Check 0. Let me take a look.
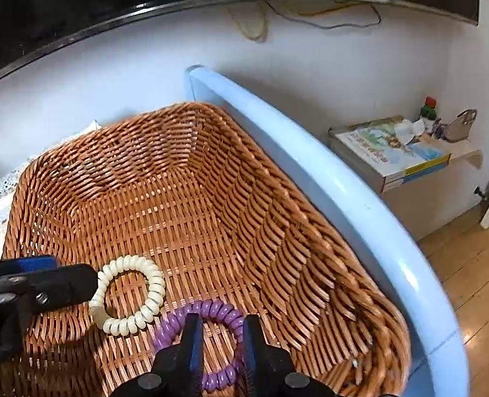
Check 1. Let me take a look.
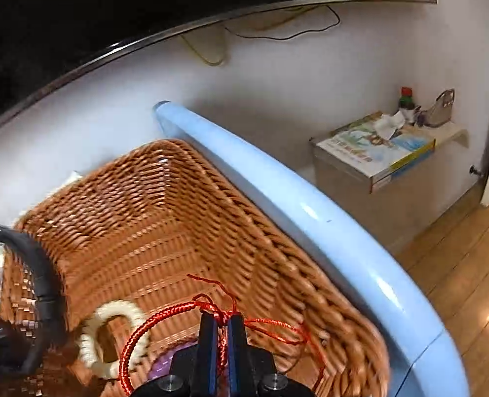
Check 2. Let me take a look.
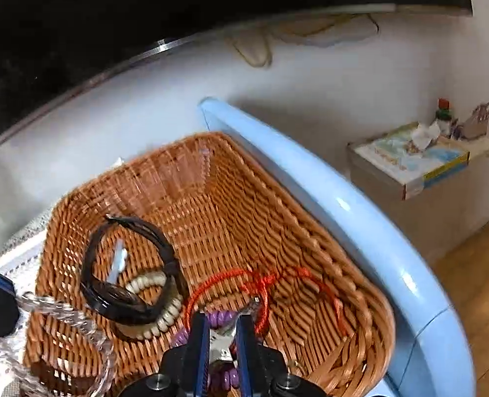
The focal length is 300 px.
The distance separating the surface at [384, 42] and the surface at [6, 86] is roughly 62.9 cm.
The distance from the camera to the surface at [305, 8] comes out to 33.7 cm.
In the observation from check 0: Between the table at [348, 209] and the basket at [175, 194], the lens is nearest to the table.
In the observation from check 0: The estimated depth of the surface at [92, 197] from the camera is 27.2 cm.
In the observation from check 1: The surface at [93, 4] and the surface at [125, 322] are 30.0 cm apart.
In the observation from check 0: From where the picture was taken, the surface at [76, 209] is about 26.1 cm away.
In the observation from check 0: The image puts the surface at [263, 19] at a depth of 40.6 cm.
